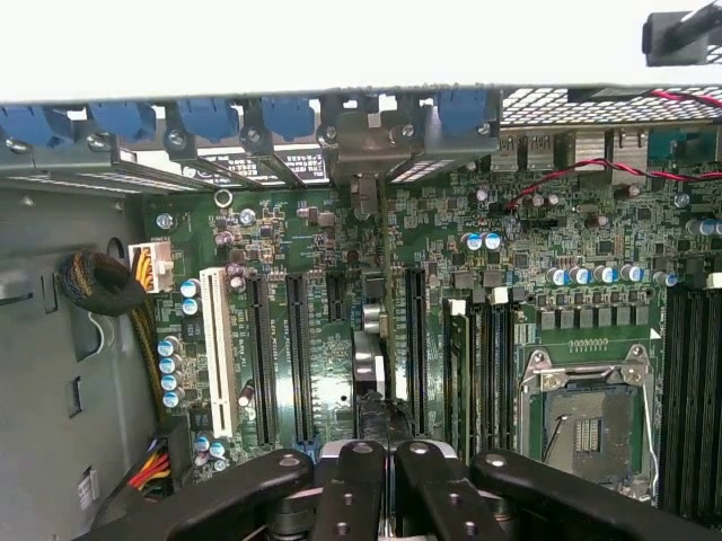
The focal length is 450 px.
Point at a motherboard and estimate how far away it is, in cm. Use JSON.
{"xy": [517, 321], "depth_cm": 23.8}
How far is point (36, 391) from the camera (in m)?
0.152
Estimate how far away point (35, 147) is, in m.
0.114
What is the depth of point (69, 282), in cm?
16.3
